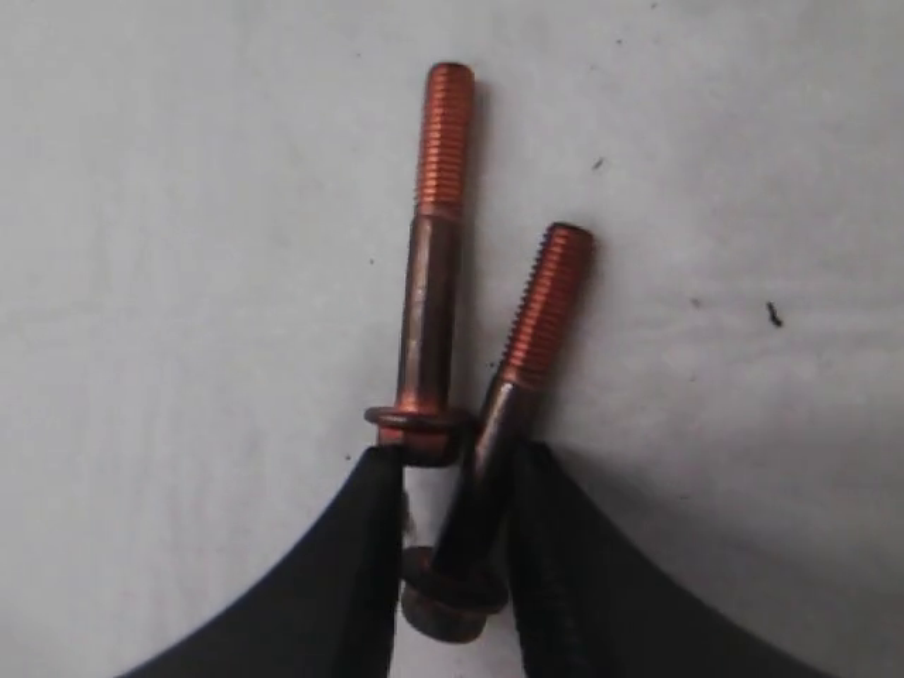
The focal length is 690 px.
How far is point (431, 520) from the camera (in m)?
0.13
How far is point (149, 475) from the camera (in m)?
0.15
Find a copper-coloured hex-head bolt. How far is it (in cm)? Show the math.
Location: (449, 593)
Edges: (440, 638), (532, 271)
Size in the image = √((532 − 440)² + (638 − 271)²) = 378 px
Real size ≈ 6.1 cm
Distance = focal length × real size / size in the image = 690 × 6.1 / 378 = 11.1 cm
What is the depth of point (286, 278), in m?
0.14
